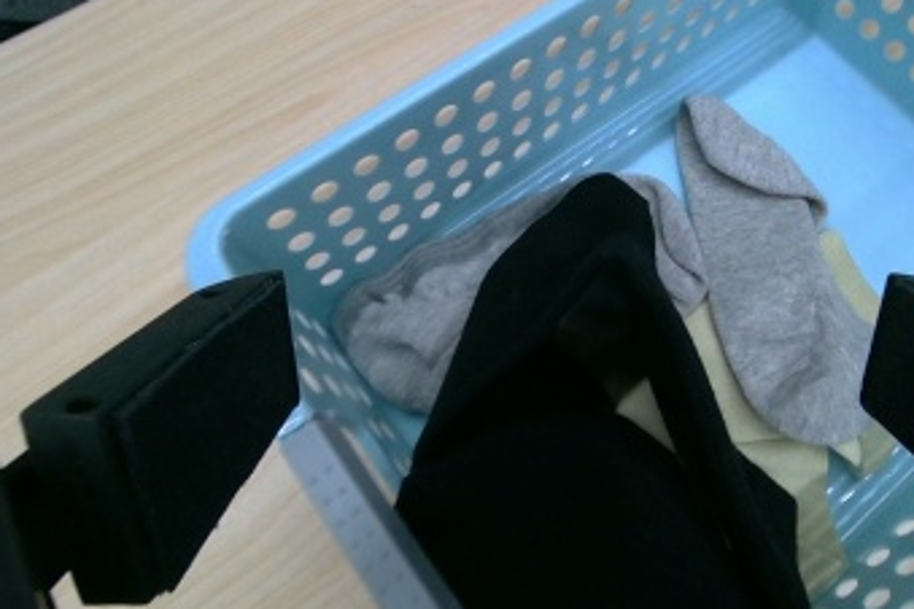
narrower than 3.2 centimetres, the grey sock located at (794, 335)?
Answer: Nope
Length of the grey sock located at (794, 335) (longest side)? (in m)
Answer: 0.148 metres
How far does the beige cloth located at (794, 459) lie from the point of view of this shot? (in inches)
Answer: 8.6 inches
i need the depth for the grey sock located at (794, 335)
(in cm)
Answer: 22.1 centimetres
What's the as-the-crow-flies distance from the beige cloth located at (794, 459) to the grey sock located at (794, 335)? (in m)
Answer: 0.046 metres
